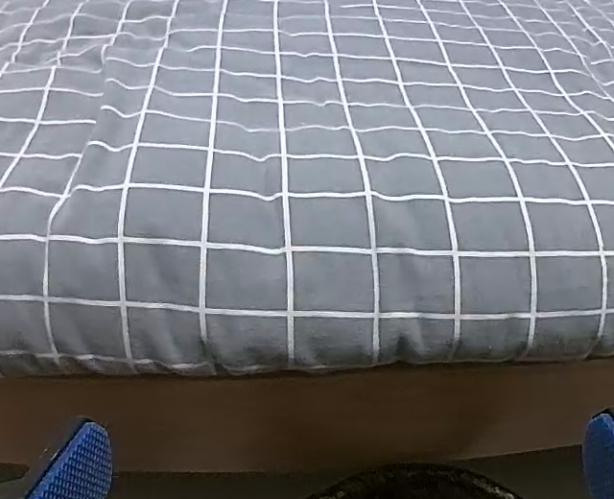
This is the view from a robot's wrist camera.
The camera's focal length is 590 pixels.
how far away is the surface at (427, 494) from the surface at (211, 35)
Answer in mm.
~465 millimetres
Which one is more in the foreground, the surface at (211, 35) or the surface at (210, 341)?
The surface at (210, 341)
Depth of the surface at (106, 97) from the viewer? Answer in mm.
~403 millimetres
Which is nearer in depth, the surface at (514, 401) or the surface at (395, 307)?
The surface at (395, 307)
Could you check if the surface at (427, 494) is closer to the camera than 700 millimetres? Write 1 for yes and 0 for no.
1
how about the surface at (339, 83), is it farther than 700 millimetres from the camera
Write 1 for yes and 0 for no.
0
